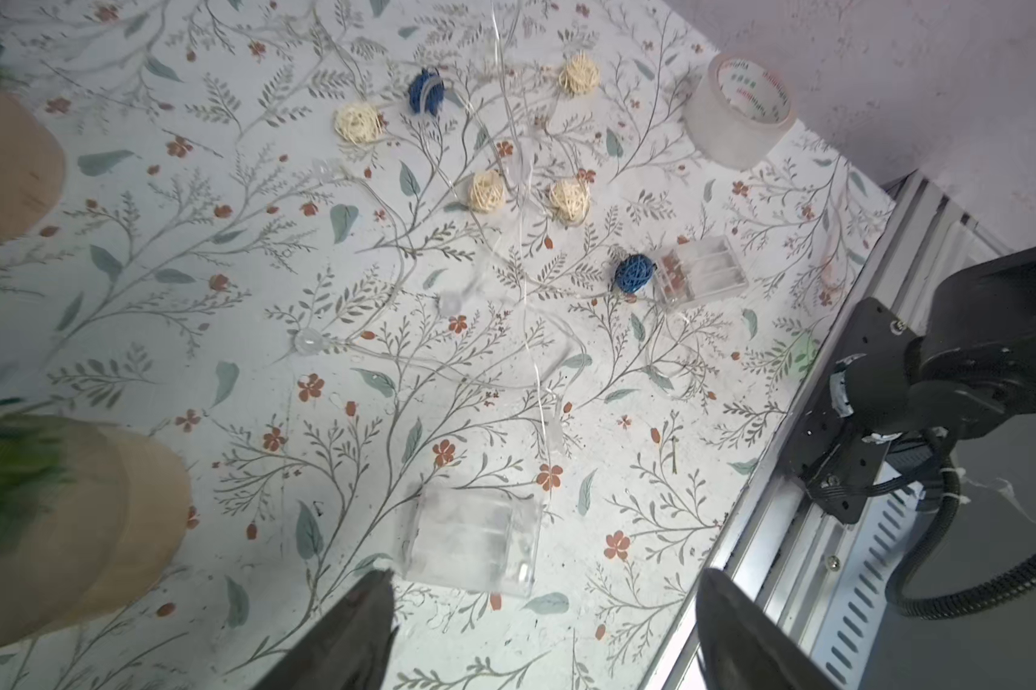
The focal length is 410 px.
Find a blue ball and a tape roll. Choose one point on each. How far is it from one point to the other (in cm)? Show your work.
Blue ball: at (636, 268), depth ≈ 32.0 cm
Tape roll: at (741, 117), depth ≈ 36.9 cm
Offset across the image ≈ 17.6 cm
Depth offset = 36.9 - 32.0 = 4.9 cm
Total distance = √(offset across the image² + depth offset²) = √(17.6² + 4.9²) = 18.3 cm
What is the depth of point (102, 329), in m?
0.249
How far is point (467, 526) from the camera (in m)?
0.259
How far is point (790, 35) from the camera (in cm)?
47.4
